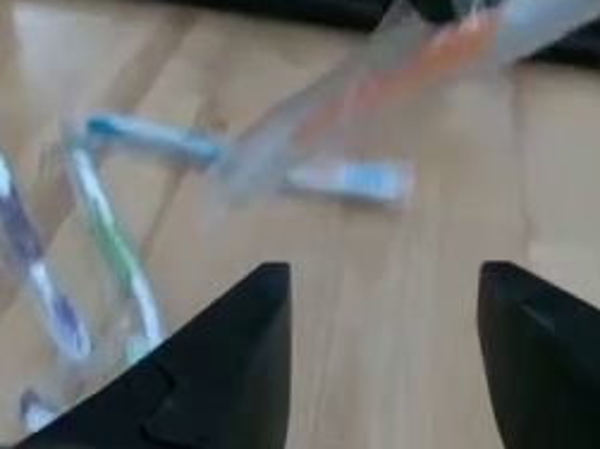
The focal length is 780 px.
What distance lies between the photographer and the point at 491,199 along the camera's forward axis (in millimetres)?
435

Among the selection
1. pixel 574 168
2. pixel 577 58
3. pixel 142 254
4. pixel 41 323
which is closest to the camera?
pixel 41 323

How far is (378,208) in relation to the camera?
41.8 cm

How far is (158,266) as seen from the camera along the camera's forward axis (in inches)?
14.55

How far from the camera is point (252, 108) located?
1.592 feet

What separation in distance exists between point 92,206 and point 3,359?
9.9cm

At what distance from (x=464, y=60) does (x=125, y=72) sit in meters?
0.418

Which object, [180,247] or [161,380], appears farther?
[180,247]

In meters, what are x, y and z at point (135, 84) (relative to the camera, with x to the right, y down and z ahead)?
(-0.106, -0.090, 0.491)

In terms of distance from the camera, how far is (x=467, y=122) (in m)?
0.493

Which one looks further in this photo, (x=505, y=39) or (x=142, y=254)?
(x=142, y=254)

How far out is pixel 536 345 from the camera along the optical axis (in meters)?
0.085

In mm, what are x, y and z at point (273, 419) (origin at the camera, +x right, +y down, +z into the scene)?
(-3, 22, 89)

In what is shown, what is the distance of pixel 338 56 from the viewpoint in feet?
1.797

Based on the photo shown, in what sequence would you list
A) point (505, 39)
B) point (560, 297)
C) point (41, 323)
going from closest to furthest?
point (560, 297)
point (505, 39)
point (41, 323)

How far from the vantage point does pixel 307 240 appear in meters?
0.394

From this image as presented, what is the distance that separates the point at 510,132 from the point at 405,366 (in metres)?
0.213

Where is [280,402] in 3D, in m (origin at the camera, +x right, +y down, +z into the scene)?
(-0.002, 0.021, 0.092)

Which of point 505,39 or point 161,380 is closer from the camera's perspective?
point 161,380

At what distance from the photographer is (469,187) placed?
1.446 feet

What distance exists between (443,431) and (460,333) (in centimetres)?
5.5

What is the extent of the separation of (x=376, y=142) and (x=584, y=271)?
143 mm
